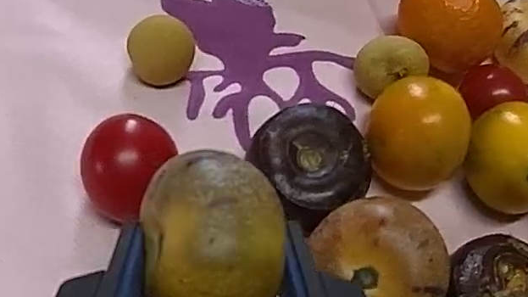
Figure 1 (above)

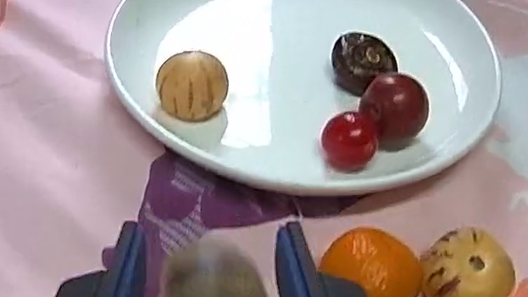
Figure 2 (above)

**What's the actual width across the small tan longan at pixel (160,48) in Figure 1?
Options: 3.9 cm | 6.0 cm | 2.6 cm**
2.6 cm

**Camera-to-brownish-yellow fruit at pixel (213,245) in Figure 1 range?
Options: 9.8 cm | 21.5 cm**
9.8 cm

